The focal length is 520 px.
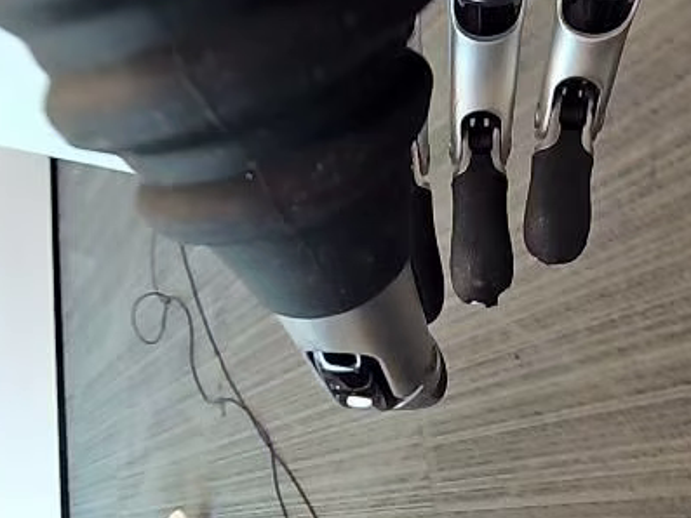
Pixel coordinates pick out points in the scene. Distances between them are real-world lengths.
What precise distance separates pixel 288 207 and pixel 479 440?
2.596 feet

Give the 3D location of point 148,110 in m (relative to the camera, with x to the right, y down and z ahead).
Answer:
(-0.024, -0.018, 0.070)

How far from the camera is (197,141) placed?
72mm

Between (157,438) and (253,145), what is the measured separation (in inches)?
77.48

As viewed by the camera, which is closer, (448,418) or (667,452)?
(667,452)

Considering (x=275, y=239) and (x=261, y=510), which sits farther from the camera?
(x=261, y=510)

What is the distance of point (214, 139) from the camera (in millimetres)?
71

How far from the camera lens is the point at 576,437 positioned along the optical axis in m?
0.661

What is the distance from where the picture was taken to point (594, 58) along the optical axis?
143 millimetres

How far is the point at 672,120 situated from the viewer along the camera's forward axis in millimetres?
617

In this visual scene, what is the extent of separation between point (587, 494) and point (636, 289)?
27.6 cm

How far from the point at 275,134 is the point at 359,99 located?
12 mm

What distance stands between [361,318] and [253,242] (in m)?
0.029

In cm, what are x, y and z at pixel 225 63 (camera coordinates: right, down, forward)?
(-1.4, -2.2, 6.4)

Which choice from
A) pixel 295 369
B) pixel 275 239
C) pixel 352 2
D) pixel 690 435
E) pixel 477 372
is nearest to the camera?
pixel 352 2

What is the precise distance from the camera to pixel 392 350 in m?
0.116

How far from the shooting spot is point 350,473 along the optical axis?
1019 millimetres

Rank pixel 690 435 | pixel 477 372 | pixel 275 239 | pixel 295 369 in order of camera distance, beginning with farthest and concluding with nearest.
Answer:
pixel 295 369
pixel 477 372
pixel 690 435
pixel 275 239

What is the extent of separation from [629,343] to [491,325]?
20.6 cm

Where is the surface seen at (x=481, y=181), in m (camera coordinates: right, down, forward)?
(0.044, -0.025, 0.172)

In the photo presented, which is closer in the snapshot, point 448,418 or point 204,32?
point 204,32

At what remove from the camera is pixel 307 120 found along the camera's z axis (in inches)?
2.79

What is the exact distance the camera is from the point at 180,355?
1710mm
